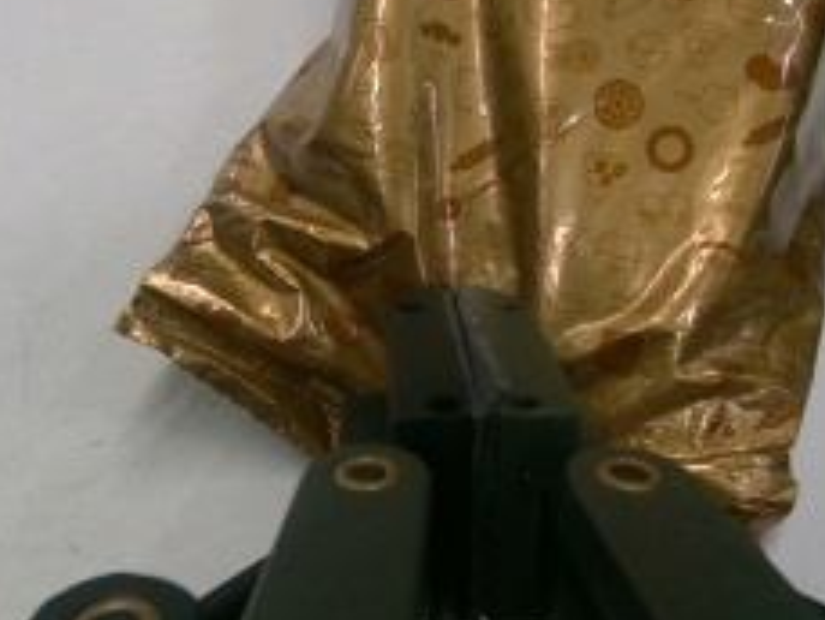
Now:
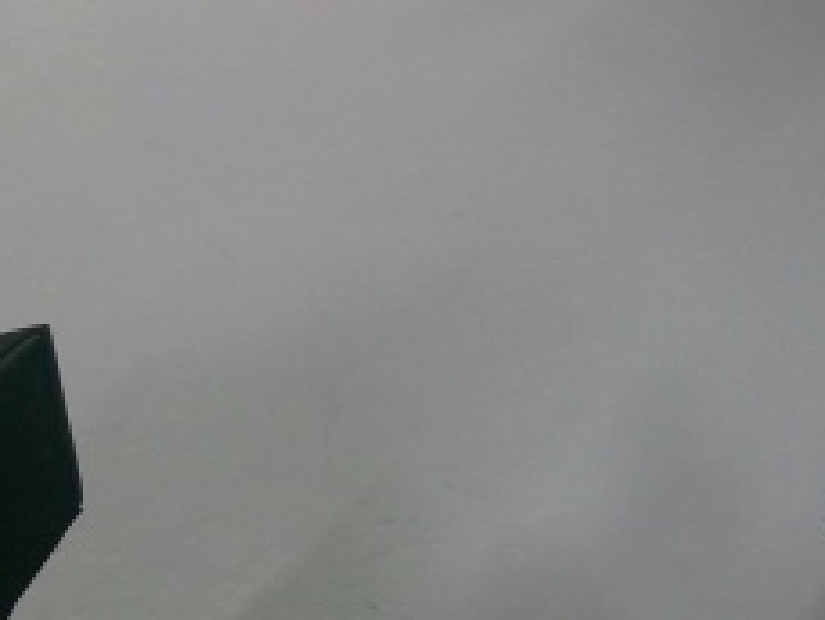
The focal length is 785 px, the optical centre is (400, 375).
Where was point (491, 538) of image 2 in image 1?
[225, 459]
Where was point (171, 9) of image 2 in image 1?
out of view
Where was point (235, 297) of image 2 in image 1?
out of view
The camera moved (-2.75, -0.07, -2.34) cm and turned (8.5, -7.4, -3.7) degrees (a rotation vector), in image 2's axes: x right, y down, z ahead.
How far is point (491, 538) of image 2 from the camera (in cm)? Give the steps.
Same point in image 1: (225, 459)
Lens distortion: small
With the camera's turn undone = (225, 459) rotated by (-8.5, 7.4, 3.7) degrees = (317, 568)
Parallax in x = 317 - 491 = -174 px
Pixels from centre = 317 - 400 = -83 px
Depth = (focal length * move right - pixels from centre * move ahead) / parallax = (785 * (-2.75) - (-83) * (-2.34)) / (-174) = (-2158.75 - 194.22) / (-174) = -2352.97 / (-174) = 13.5 cm
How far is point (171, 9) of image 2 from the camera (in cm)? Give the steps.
Same point in image 1: out of view, so can't triangulate
Estimated depth ~ 24.5 cm
